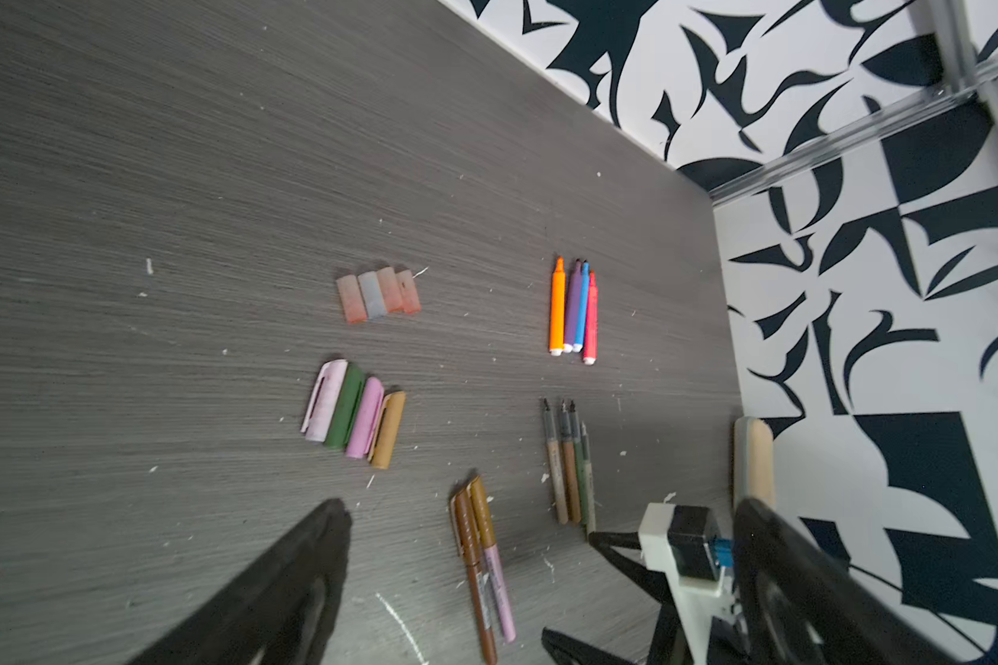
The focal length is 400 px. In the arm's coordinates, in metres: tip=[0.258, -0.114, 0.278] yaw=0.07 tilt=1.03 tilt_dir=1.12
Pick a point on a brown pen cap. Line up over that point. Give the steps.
Brown pen cap: pixel (477, 489)
Going straight down, the gripper lands at: (295, 485)
Error right in the picture: about 0.146 m
Error up in the picture: about -0.008 m
Picture right, in the arm's axes = (cos(yaw), sin(yaw)) = (cos(0.07), sin(0.07)) = (0.998, 0.070)
Picture up, in the arm's axes = (-sin(yaw), cos(yaw)) = (-0.070, 0.998)
Move = error right * picture right + error up * picture up = 0.146 * (0.998, 0.070) + (-0.008) * (-0.070, 0.998) = (0.146, 0.002) m
Goal = tip + move = (0.258, -0.114) + (0.146, 0.002) = (0.404, -0.112) m
Distance to move = sqrt(0.146^2 + 0.002^2) = 0.146 m
Already lined up (within 0.02 m)? 0.146 >= 0.02, so no
